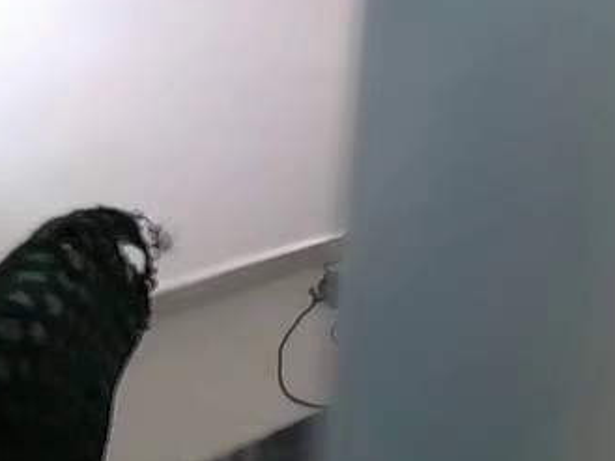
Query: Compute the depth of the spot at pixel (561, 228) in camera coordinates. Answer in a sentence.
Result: In this image, the depth of the spot at pixel (561, 228) is roughly 7.2 cm.
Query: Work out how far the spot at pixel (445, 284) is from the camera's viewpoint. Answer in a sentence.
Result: The spot at pixel (445, 284) is at a depth of 7.8 cm.
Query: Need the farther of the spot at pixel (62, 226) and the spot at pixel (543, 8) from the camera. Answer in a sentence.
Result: As for the spot at pixel (62, 226) and the spot at pixel (543, 8), the farther away is the spot at pixel (62, 226).
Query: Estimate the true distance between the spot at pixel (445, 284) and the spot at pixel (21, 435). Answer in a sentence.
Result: Going straight from the spot at pixel (445, 284) to the spot at pixel (21, 435) covers 4.3 cm.
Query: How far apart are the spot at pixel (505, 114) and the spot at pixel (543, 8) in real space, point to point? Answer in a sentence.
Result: The spot at pixel (505, 114) and the spot at pixel (543, 8) sit about 1.0 cm from each other.
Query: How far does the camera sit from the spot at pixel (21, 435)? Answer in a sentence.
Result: From the viewpoint of this photo, the spot at pixel (21, 435) is 6.8 cm away.
